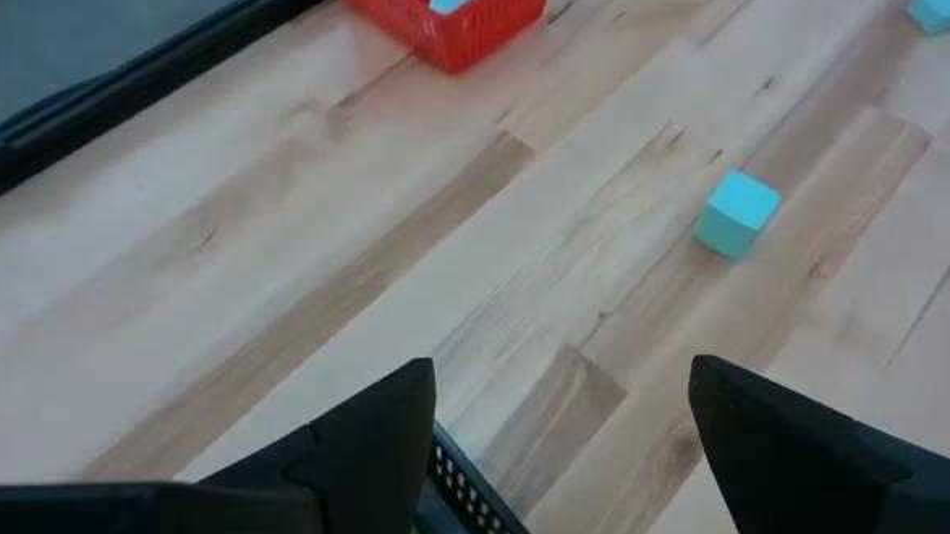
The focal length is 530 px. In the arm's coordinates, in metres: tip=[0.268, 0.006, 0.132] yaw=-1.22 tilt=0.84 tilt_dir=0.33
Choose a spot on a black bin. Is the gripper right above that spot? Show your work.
Black bin: pixel (470, 495)
Spot straight below the gripper: (531, 484)
Gap right in the picture ≈ -0.026 m
Gap up in the picture ≈ -0.009 m
Picture right, in the arm's axes = (cos(yaw), sin(yaw)) = (cos(-1.22), sin(-1.22)) = (0.344, -0.939)
Picture up, in the arm's axes = (-sin(yaw), cos(yaw)) = (0.939, 0.344)
Move = gap right × picture right + gap up × picture up = -0.026 × (0.344, -0.939) + (-0.009) × (0.939, 0.344) = (-0.017, 0.021) m
Goal = tip + move = (0.268, 0.006) + (-0.017, 0.021) = (0.251, 0.027) m
Length of the move = √((-0.017)² + 0.021²) = 0.027 m
Lined up (within 0.02 m)? 0.027 ≥ 0.02, so no
